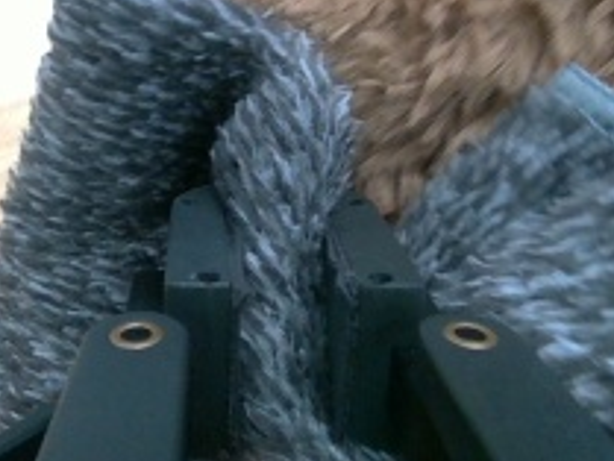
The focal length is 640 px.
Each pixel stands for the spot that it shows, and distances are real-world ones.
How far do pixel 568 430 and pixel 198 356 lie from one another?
0.044 metres

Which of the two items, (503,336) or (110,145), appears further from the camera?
(110,145)

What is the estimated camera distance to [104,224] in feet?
0.386

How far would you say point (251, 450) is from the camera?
85mm

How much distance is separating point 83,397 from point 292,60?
6.4 centimetres

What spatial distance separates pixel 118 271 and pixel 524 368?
74 millimetres

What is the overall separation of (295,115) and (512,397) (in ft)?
0.176

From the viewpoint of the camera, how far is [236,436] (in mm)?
87

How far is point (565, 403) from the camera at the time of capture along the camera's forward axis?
6.8cm

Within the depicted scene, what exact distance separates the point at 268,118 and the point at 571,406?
60 millimetres

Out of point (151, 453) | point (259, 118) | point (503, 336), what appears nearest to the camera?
point (151, 453)

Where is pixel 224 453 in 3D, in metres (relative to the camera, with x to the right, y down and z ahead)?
(-0.011, 0.031, 0.086)

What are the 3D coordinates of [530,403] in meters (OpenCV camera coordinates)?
(0.022, 0.018, 0.067)

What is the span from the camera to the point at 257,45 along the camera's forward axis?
10.4cm

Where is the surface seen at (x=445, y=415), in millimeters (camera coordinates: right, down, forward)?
(14, 20, 69)

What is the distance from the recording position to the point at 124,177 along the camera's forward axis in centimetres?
11.4

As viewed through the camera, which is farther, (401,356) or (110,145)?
(110,145)

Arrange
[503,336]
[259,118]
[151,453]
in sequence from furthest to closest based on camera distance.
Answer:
[259,118], [503,336], [151,453]

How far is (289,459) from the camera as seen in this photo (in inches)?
3.29

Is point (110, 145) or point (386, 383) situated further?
point (110, 145)

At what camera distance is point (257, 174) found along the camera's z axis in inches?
3.92

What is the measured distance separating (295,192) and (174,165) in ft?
0.102

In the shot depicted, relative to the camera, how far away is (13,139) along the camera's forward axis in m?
0.201
